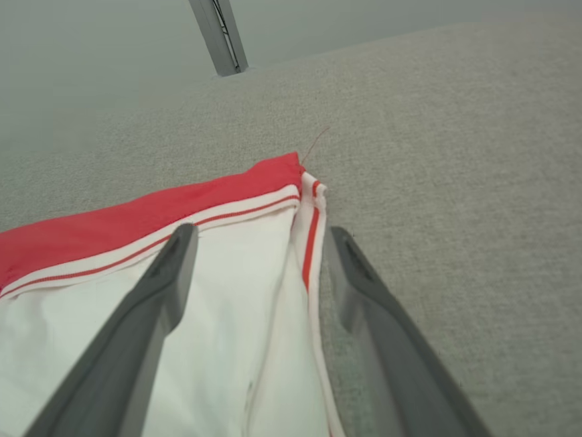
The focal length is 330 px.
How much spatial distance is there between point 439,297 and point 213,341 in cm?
9.4

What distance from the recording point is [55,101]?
65.4cm

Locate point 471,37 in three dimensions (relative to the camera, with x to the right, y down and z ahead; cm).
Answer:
(15.0, -15.1, 27.7)

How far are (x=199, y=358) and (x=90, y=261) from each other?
0.301ft

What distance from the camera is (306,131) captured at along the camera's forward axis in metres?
0.226

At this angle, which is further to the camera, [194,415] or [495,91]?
[495,91]

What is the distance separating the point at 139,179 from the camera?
8.89 inches

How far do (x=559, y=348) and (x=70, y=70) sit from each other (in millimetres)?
797

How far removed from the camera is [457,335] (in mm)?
127

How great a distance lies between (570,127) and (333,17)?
47.0 cm

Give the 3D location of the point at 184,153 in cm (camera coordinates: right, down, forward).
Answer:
(-7.9, -4.8, 23.6)

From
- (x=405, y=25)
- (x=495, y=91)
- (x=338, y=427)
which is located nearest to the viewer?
(x=338, y=427)

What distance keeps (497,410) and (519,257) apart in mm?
63

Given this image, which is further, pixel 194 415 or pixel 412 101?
pixel 412 101

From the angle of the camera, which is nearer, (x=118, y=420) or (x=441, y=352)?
(x=118, y=420)

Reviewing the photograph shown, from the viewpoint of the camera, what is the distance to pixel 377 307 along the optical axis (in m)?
0.078

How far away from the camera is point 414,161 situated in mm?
187

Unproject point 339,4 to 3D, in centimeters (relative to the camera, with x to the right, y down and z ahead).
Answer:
(7.8, -35.1, 53.2)

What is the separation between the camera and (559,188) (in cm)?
16.1

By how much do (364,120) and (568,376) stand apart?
0.167 meters

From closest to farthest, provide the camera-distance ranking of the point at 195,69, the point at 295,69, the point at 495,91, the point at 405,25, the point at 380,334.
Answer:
the point at 380,334, the point at 495,91, the point at 295,69, the point at 405,25, the point at 195,69

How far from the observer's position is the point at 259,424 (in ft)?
0.374

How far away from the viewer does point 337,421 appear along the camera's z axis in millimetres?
115
